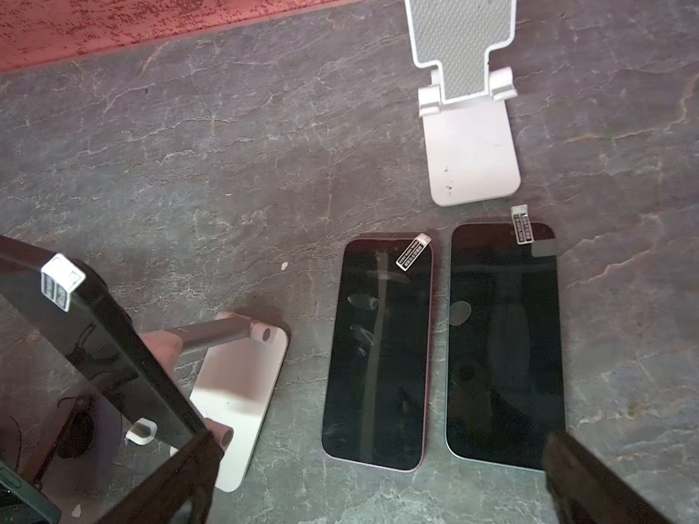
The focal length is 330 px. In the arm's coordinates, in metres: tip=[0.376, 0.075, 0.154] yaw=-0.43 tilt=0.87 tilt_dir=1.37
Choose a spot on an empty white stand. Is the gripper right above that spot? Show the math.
Empty white stand: at (470, 143)
Where the gripper would land: (431, 427)
Offset right in the picture ≈ 0.043 m
Offset up in the picture ≈ 0.197 m
Picture right, in the arm's axes = (cos(yaw), sin(yaw)) = (cos(-0.43), sin(-0.43)) = (0.909, -0.417)
Picture up, in the arm's axes = (-sin(yaw), cos(yaw)) = (0.417, 0.909)
Move = offset right × picture right + offset up × picture up = 0.043 × (0.909, -0.417) + 0.197 × (0.417, 0.909) = (0.121, 0.161) m
New position = tip + move = (0.376, 0.075) + (0.121, 0.161) = (0.497, 0.236) m
Length of the move = √(0.121² + 0.161²) = 0.201 m
Lined up (within 0.02 m)? 0.201 ≥ 0.02, so no
